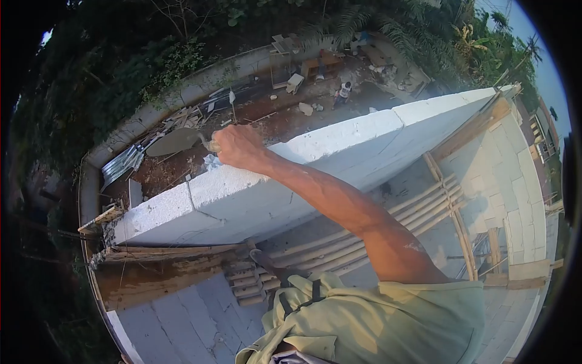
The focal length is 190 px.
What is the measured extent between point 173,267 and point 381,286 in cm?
86.1

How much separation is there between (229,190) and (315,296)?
1.300ft

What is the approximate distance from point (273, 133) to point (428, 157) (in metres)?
5.828

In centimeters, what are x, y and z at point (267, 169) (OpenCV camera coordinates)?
(-4.7, -2.1, 35.2)

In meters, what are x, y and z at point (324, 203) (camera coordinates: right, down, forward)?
(0.059, 0.040, 0.334)

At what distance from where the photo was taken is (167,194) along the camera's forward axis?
36.6cm

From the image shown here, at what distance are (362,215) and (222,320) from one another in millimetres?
1106

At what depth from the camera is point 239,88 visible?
7120mm

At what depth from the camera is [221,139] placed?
361 mm

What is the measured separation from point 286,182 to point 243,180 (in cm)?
9.8

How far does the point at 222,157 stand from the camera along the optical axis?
375mm

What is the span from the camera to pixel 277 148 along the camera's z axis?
41.4 centimetres

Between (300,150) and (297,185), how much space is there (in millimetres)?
104

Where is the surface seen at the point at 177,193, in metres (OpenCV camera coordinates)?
(-0.262, 0.028, 0.368)

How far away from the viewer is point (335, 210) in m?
0.328

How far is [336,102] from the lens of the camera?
7.977 meters

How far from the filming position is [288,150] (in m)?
0.414

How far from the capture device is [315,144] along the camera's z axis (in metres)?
0.422
